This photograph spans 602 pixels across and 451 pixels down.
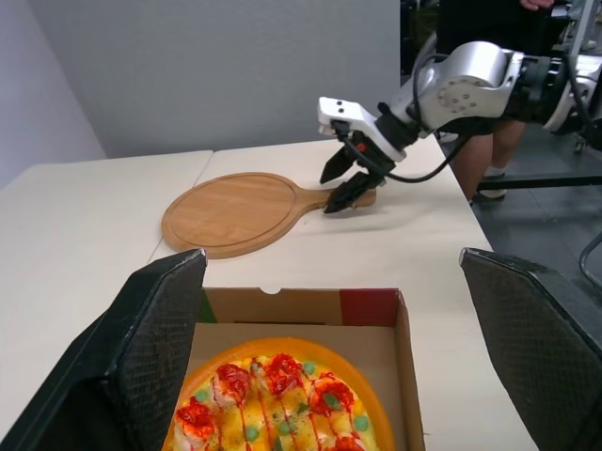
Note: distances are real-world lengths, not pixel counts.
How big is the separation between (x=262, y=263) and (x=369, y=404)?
206 millimetres

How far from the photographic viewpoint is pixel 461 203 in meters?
0.456

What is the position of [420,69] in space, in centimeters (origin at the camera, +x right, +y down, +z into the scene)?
(12.2, -16.1, 38.1)

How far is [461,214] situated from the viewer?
0.439 m

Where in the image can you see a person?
[473,165]

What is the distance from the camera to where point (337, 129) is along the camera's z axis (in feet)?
1.379

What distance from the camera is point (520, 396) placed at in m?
0.076

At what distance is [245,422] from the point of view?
0.259m

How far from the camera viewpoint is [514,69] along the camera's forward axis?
1.087 feet

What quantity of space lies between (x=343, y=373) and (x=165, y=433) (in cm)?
22.9

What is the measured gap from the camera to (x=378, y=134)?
16.67 inches

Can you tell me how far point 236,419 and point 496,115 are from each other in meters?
0.353

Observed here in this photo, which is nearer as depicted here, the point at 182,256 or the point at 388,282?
the point at 182,256

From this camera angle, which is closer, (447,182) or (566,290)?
(566,290)

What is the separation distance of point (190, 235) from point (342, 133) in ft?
0.767

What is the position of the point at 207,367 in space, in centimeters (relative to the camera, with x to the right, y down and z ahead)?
(-7.7, 11.6, 29.9)

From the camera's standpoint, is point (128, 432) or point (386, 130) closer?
point (128, 432)

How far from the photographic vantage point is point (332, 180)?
549mm
